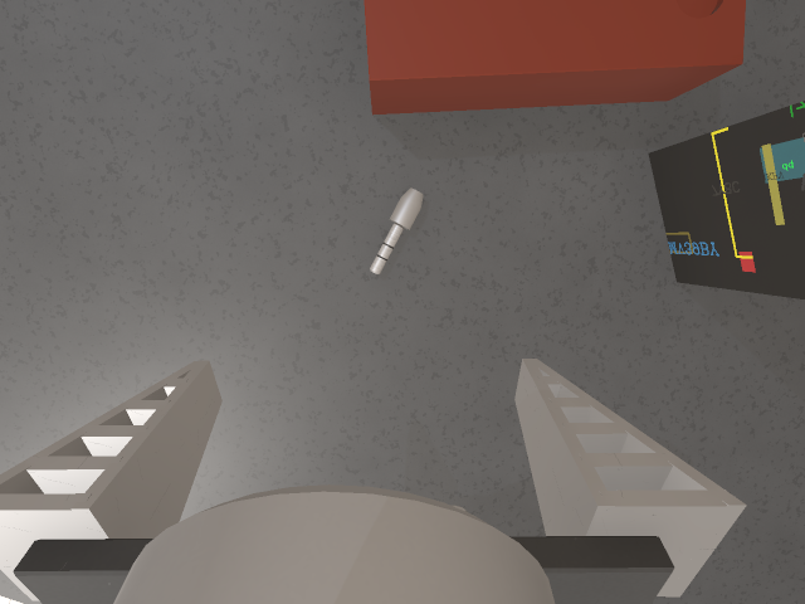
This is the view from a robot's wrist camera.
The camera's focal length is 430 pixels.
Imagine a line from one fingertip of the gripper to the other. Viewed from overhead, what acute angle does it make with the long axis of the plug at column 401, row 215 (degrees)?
About 61°
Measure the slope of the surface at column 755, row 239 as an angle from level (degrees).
About 90°
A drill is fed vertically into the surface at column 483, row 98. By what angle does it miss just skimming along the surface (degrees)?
About 0°
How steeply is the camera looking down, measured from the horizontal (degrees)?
About 82°
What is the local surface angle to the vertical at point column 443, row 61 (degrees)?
About 90°
